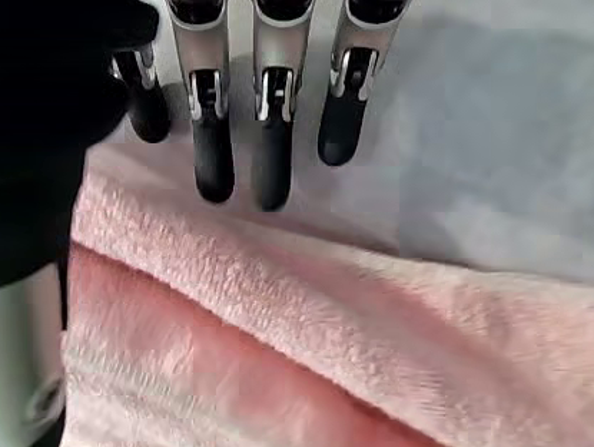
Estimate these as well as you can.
1. Does point (428, 146) or point (284, 10) sit farther from the camera?
Point (428, 146).
2. Checking: how far is point (481, 174) from my camera right now, in millimetres?
176 mm.
3. Depth to point (494, 165), please. (Unit: millimetres)
173 mm.
4. Give me the depth of point (209, 141). (Unit: millimetres)
142 mm.
5. How far off is point (365, 186) from whoever took this picture, in millimetres?
179 mm.
6. What's the distance from my viewpoint to point (574, 196), in millimetres?
180 mm.
